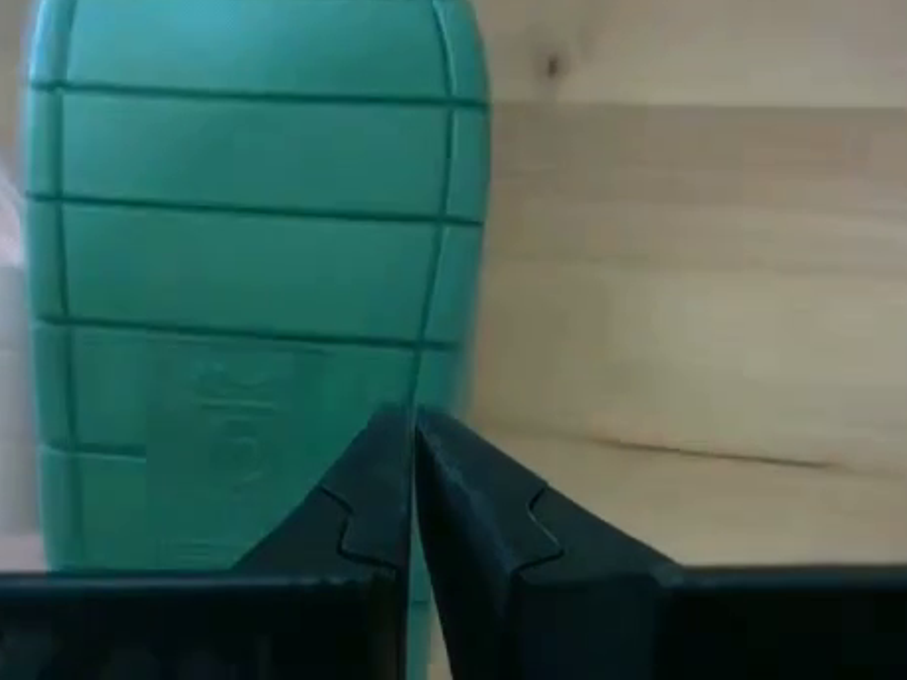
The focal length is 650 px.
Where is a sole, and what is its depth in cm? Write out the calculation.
Pixel: (259, 149)
Opposite edges: (30, 268), (477, 268)
Size in pixels = 477 - 30 = 447 px
Real size ≈ 8.5 cm
Distance from the camera = focal length · real size / size in pixels = 650 · 8.5 / 447 = 12.4 cm
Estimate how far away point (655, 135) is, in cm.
16.8
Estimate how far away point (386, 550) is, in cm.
6.1
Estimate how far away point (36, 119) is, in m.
0.12
